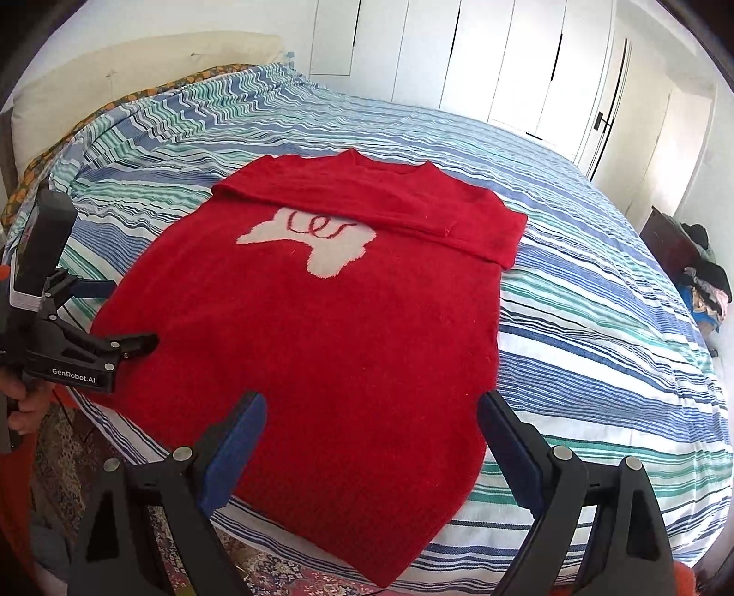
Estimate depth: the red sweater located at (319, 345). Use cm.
Approximately 16.9 centimetres.
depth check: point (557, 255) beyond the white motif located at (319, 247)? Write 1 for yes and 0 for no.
1
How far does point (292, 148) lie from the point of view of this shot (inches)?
20.2 inches from the camera.
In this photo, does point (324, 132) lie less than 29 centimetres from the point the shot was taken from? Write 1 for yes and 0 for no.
0
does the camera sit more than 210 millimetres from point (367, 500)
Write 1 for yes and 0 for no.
0
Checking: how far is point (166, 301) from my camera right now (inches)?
The camera is 7.2 inches from point (166, 301).
